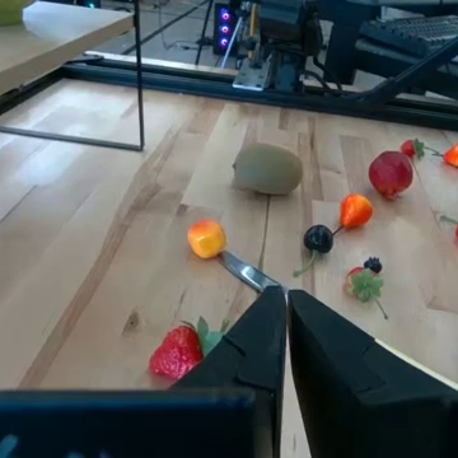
Which direction and how far sideways to align the fingertips with the strawberry at 178,354, in inches?
Answer: left by 2.0
What's the approach distance from the fingertips to the strawberry at 178,354, in inches? Digits only.
Answer: 4.1
How much up or down, in end-effector terms, separates the jaws' aim from the strawberry at 178,354, in inches?
Answer: down by 3.6
how far the kiwi from gripper fingers
Give it in inches. Digits only.
Answer: 12.5
